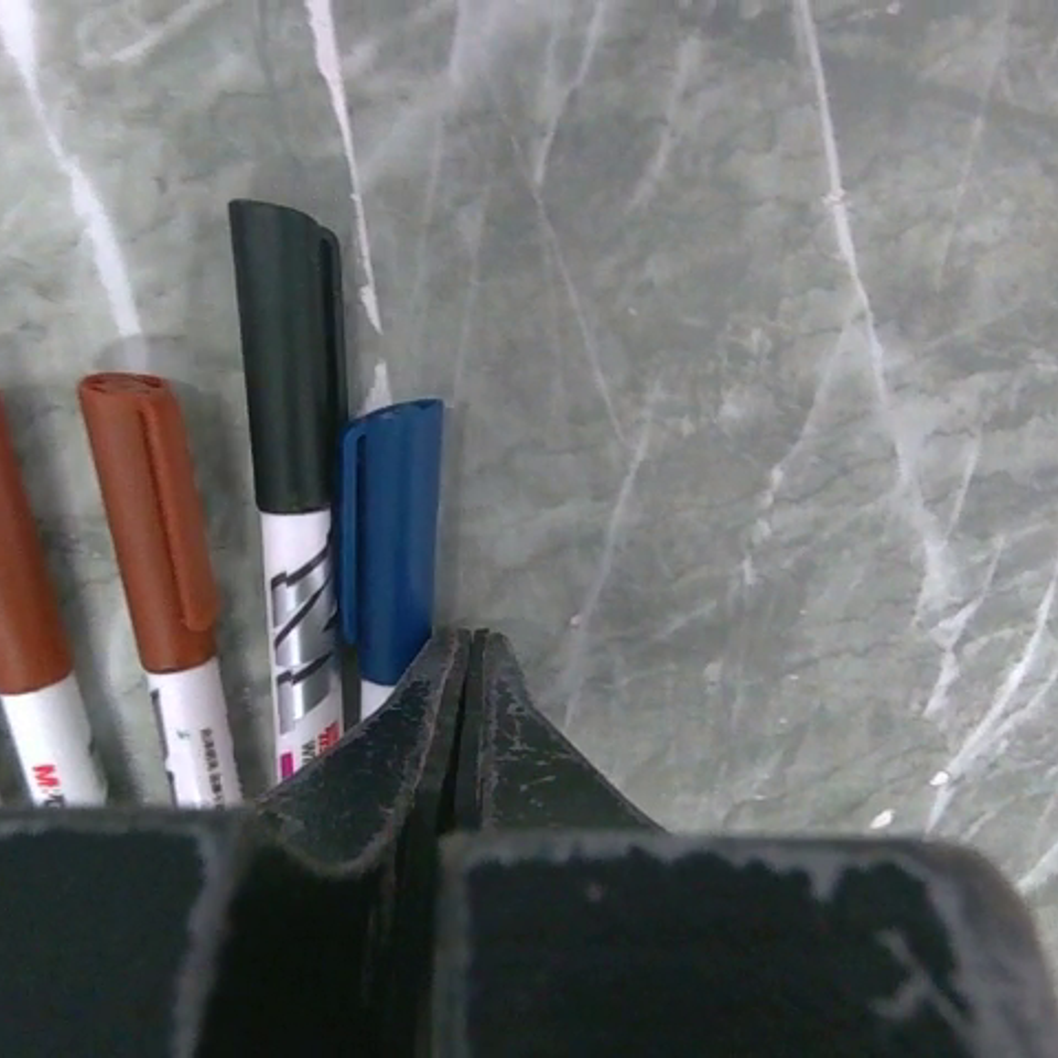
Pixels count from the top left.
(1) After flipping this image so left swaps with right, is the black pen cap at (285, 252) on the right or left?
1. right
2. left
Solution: 1.
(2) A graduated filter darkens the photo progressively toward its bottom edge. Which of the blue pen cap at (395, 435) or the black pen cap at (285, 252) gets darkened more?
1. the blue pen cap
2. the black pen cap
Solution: 1.
